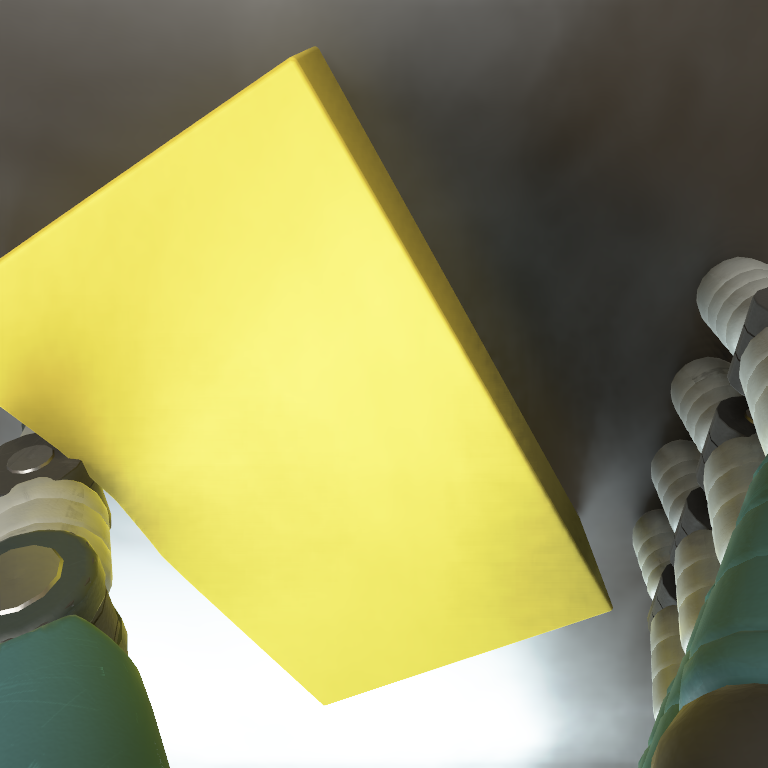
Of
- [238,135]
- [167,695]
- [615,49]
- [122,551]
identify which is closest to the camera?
[238,135]

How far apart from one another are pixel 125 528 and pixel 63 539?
7.3cm

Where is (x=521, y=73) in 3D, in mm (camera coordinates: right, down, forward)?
(25, -56, 108)

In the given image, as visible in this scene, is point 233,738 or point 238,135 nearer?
point 238,135

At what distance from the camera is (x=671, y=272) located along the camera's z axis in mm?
127

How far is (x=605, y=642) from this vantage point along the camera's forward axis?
19.2cm

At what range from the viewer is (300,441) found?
0.374 ft

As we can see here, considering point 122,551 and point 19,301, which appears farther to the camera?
point 122,551

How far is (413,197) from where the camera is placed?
0.120m

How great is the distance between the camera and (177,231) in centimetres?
9.3

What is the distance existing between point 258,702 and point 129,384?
15.3 centimetres

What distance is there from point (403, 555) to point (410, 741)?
135 mm

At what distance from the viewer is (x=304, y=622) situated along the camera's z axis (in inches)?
5.58

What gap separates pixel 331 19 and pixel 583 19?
0.043 metres

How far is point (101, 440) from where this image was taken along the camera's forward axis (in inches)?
4.54

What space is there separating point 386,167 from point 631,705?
0.200 m

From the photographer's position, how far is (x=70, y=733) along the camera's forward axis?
7.2 centimetres

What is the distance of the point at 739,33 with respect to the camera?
0.104 m

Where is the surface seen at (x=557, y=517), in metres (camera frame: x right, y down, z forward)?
(0.036, 0.027, 0.124)

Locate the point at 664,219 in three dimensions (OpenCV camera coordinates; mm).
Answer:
(57, -33, 121)

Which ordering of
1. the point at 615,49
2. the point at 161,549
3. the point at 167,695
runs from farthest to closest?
the point at 167,695 > the point at 161,549 > the point at 615,49

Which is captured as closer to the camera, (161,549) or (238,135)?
(238,135)
